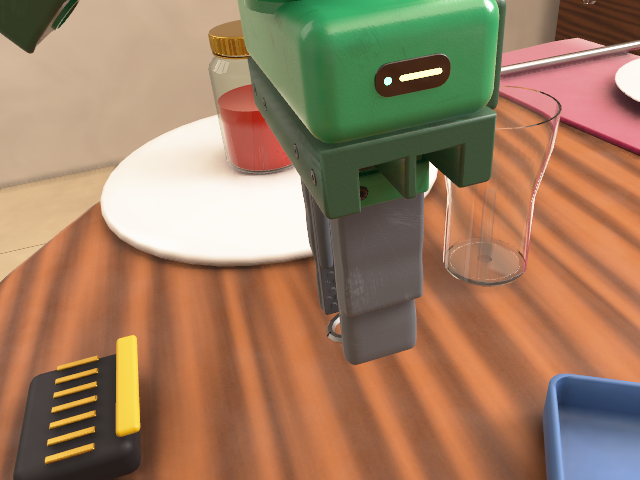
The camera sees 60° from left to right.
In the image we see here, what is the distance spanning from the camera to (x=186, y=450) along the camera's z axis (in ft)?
1.159

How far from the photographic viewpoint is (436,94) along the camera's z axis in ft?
0.440

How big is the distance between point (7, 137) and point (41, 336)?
2298 mm

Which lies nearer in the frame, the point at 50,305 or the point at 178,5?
the point at 50,305

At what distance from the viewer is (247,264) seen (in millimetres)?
509

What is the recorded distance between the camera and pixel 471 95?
137mm

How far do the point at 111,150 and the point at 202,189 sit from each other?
2.143m

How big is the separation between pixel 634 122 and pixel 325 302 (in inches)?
23.85

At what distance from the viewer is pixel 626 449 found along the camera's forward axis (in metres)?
0.321

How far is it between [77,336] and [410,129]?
39.9 cm

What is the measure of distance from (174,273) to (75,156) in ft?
7.441

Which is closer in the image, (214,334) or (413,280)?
(413,280)

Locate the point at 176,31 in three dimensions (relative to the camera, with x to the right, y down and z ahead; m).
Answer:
(-0.614, -0.893, 2.378)

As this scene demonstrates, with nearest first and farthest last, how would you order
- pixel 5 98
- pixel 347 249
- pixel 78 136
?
pixel 347 249, pixel 5 98, pixel 78 136

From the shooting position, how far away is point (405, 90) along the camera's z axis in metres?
0.130

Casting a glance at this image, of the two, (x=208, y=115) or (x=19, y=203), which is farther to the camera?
(x=208, y=115)

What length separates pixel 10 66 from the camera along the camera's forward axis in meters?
2.262

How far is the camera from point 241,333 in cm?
43.9

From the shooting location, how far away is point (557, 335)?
0.407 meters

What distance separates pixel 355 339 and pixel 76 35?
2.462 meters

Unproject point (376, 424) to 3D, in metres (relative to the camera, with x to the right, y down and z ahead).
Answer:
(0.036, 0.118, 0.357)

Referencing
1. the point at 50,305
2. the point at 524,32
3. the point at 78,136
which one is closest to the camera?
the point at 50,305

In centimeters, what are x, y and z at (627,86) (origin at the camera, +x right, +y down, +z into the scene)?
(40.4, -20.2, 73.0)
